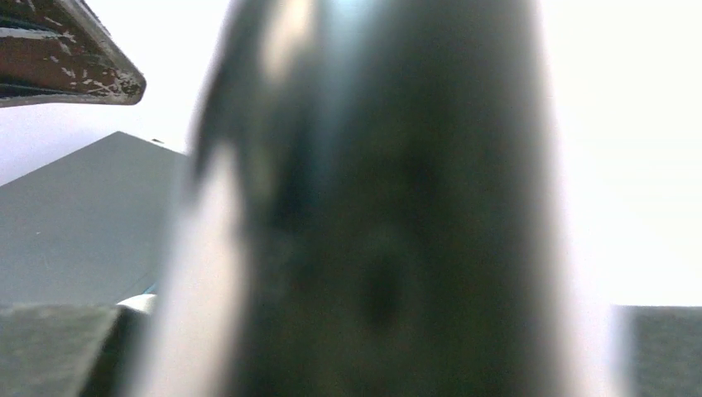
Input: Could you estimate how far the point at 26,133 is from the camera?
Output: around 51.2 centimetres
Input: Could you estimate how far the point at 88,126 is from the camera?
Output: around 58.5 centimetres
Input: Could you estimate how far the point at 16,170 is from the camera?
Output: around 51.4 centimetres
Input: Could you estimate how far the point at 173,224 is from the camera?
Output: around 42.5 centimetres
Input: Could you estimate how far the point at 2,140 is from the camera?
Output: around 49.0 centimetres
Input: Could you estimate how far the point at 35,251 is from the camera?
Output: around 38.1 centimetres
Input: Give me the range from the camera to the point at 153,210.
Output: around 44.1 centimetres
